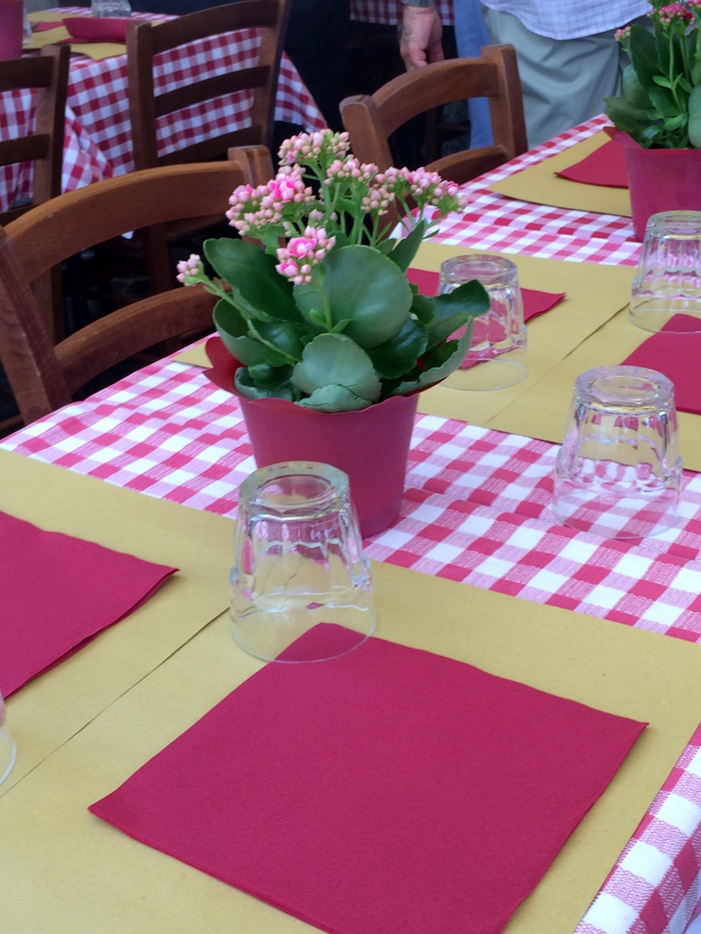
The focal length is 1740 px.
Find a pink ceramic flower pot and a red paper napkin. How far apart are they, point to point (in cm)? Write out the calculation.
Pink ceramic flower pot: pixel (332, 441), depth ≈ 104.9 cm
Red paper napkin: pixel (530, 295), depth ≈ 140.2 cm
Offset across the image ≈ 19.9 cm
Depth offset = 140.2 - 104.9 = 35.3 cm
Total distance = √(offset across the image² + depth offset²) = √(19.9² + 35.3²) = 40.5 cm
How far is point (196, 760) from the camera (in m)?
0.91
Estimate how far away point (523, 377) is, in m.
1.27
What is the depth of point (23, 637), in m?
0.99
